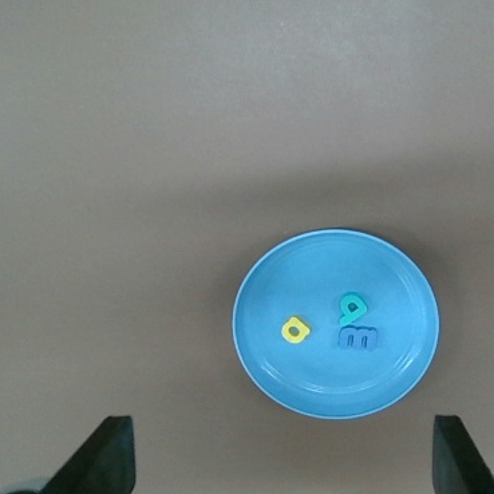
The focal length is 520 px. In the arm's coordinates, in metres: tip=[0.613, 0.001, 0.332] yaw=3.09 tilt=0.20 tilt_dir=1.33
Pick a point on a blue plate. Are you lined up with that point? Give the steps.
Blue plate: pixel (320, 271)
Going straight down, the gripper lands at: (318, 198)
Gap right in the image ≈ 0.001 m
Gap up in the image ≈ -0.069 m
Image right, in the arm's axes = (cos(yaw), sin(yaw)) = (cos(3.09), sin(3.09)) = (-0.999, 0.052)
Image up, in the arm's axes = (-sin(yaw), cos(yaw)) = (-0.052, -0.999)
Move = gap right × image right + gap up × image up = 0.001 × (-0.999, 0.052) + (-0.069) × (-0.052, -0.999) = (0.003, 0.069) m
Target = tip + move = (0.613, 0.001) + (0.003, 0.069) = (0.616, 0.070) m
Distance to move = √(0.003² + 0.069²) = 0.069 m
Lined up (within 0.02 m)? 0.069 ≥ 0.02, so no
